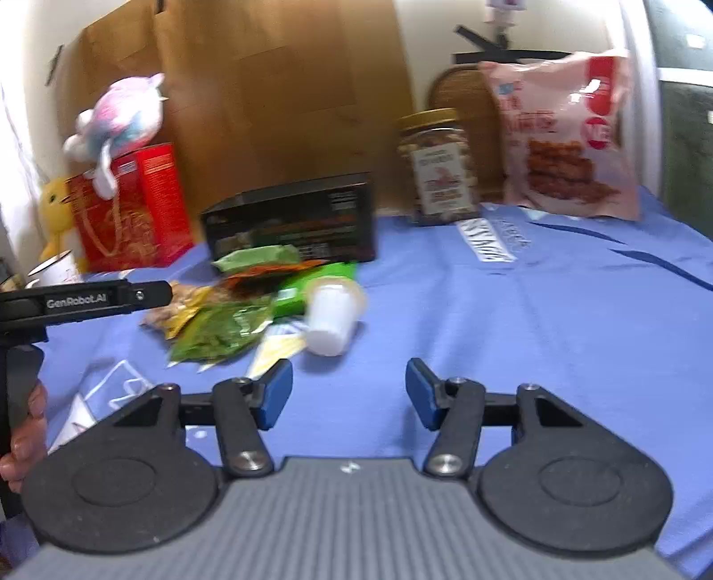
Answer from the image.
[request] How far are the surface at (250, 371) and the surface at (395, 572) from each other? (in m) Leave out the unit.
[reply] 0.211
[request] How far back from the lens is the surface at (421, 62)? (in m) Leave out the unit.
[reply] 0.423
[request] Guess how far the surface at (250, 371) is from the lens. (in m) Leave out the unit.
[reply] 0.228
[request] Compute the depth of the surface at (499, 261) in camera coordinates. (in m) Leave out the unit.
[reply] 0.290
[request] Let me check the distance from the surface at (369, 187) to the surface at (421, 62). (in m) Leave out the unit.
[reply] 0.277
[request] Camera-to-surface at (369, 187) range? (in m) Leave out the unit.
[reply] 0.339
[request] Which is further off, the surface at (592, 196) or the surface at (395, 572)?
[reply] surface at (592, 196)
